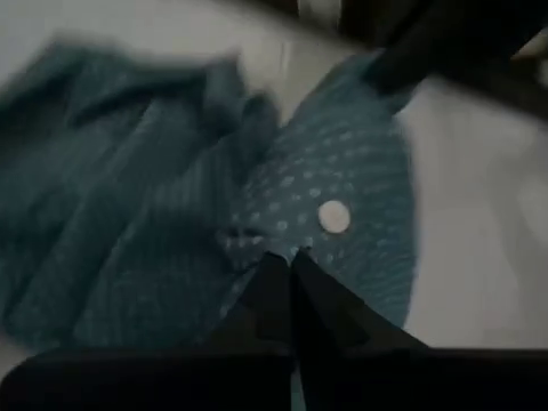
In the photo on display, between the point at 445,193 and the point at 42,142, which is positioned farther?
the point at 445,193

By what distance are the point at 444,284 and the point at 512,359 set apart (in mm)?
332

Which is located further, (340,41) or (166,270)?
(340,41)

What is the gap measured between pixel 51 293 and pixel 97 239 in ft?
0.130

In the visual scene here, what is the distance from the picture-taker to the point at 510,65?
0.488 meters

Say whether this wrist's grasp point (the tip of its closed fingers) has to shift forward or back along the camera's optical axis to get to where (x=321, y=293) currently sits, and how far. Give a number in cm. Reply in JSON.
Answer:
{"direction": "back", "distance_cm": 3.0}

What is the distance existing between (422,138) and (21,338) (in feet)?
1.282

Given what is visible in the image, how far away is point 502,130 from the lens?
0.457 m

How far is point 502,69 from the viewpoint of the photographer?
1.590ft

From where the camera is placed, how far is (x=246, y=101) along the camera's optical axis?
0.286 m

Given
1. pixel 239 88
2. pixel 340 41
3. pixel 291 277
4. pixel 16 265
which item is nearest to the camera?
pixel 291 277

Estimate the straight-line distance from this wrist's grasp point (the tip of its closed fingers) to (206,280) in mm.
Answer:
148

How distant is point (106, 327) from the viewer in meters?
0.215

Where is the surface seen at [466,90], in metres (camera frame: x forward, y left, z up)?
(0.462, -0.239, 0.142)

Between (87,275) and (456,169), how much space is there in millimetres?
367

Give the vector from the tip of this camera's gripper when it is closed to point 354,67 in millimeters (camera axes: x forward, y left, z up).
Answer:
(89, -35, 94)

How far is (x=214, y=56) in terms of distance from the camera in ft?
1.126

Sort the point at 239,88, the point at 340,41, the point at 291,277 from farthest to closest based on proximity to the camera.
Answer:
the point at 340,41 > the point at 239,88 > the point at 291,277

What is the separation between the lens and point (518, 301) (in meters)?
0.359

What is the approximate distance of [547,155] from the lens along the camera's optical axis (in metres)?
0.470

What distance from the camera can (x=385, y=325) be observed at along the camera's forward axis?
0.215 ft

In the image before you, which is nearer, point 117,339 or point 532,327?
point 117,339

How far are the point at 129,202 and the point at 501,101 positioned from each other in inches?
18.78

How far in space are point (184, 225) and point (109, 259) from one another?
50mm

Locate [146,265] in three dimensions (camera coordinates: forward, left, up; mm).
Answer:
(232, 81, -38)

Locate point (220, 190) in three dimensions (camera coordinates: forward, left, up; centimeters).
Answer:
(26.1, 3.8, 1.1)

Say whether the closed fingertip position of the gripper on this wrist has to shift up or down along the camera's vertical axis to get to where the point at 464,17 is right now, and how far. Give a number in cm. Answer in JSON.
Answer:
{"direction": "up", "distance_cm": 10.7}
